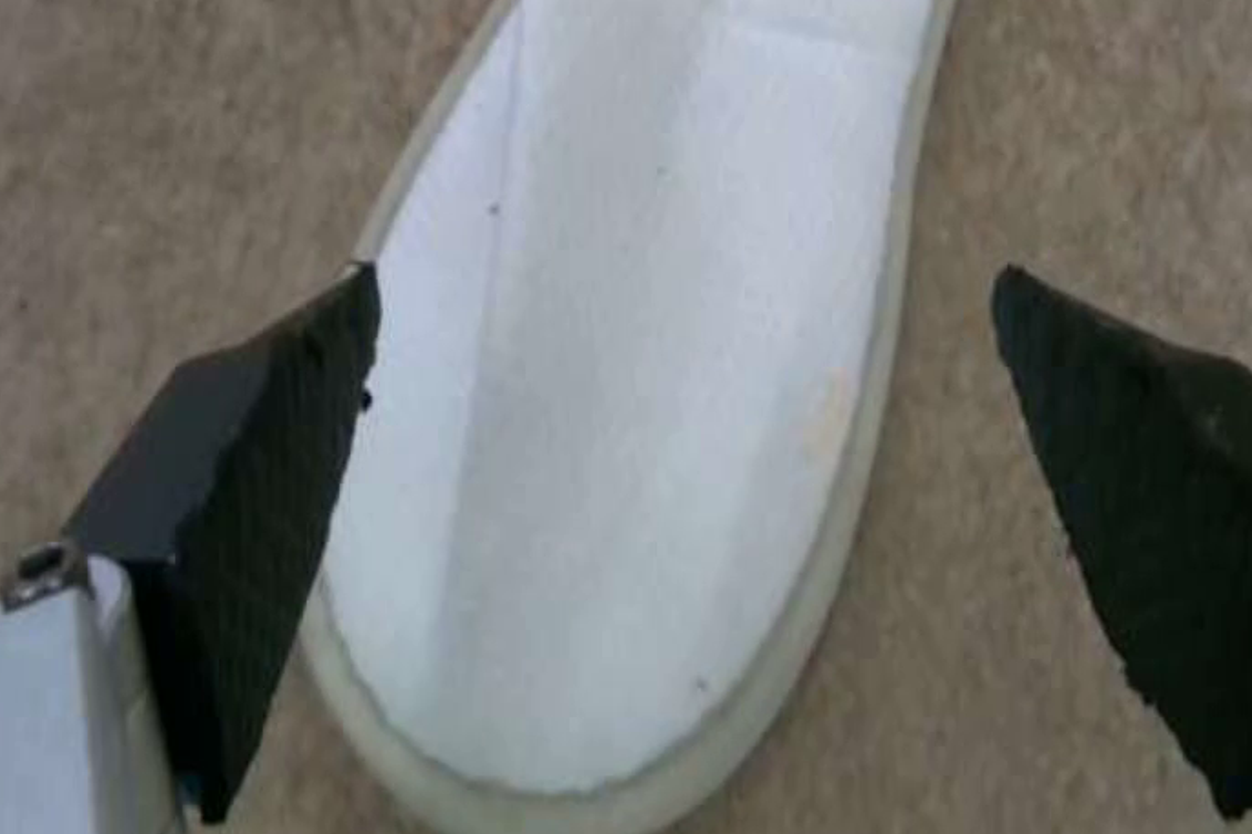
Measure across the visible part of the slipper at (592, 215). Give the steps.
Real size ≈ 11.5 cm
Endpoints: (397, 168), (903, 290)
Size in the image = sqrt((903 - 397)^2 + (290 - 168)^2) = 520 px
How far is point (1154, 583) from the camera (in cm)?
9.7
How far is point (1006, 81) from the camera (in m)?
0.22
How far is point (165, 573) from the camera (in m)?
0.08
